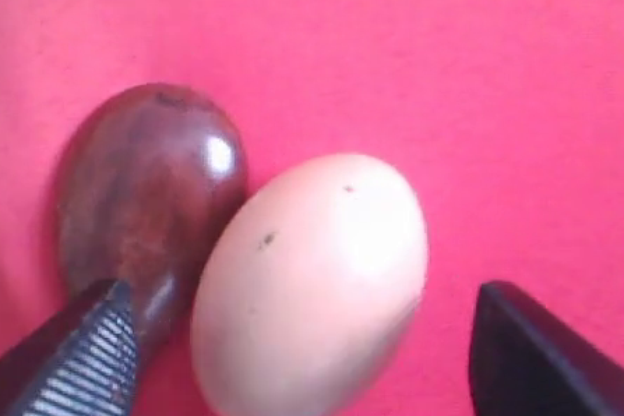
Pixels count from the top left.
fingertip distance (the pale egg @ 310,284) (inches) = 0.3
